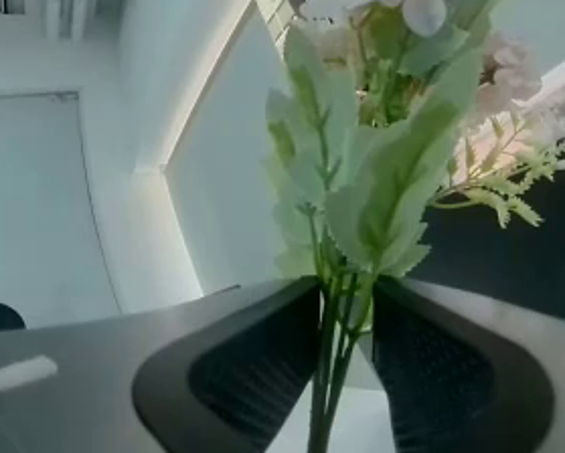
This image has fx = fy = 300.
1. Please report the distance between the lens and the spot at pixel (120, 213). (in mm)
1639 millimetres
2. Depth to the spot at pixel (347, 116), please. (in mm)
100 millimetres
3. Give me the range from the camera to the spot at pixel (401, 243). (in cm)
10.1 centimetres
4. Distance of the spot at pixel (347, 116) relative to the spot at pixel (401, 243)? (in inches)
1.9 inches
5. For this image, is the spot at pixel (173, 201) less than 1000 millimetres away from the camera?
nope
